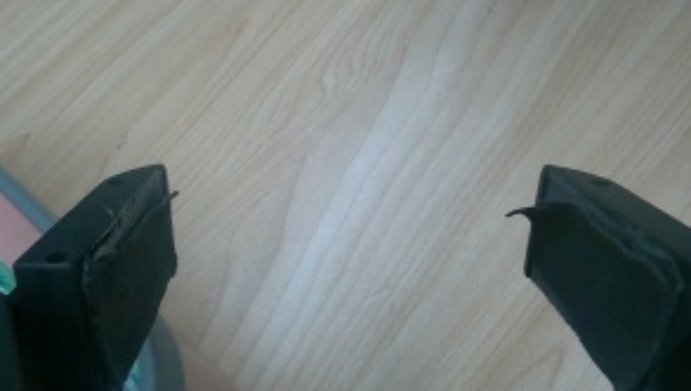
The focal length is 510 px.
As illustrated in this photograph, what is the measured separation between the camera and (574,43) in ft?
0.817

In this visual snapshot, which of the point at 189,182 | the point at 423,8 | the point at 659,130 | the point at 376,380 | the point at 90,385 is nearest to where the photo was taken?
the point at 90,385

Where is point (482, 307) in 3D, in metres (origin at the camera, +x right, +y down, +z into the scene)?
(0.052, 0.043, 0.197)

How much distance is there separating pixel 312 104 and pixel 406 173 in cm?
6.5

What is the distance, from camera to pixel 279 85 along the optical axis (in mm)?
273

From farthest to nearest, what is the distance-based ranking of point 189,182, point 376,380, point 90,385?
point 189,182
point 376,380
point 90,385

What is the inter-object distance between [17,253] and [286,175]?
0.471 feet

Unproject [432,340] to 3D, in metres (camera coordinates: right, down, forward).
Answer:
(0.033, 0.055, 0.194)

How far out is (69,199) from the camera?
0.263 metres

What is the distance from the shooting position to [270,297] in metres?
0.215

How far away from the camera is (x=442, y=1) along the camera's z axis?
0.919ft

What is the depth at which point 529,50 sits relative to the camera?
25.2 cm

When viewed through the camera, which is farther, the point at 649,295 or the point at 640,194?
the point at 640,194

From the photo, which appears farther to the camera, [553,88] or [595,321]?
[553,88]

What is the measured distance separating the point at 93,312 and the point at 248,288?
151mm

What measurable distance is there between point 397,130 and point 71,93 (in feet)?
0.672

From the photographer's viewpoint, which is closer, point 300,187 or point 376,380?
point 376,380

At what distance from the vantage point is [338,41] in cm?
28.1

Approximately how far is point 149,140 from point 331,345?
6.01 inches

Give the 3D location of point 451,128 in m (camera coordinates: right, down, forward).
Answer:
(0.048, -0.031, 0.239)

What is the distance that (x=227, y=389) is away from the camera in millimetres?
189

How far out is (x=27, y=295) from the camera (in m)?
0.068

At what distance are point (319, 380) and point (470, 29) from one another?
7.34 inches
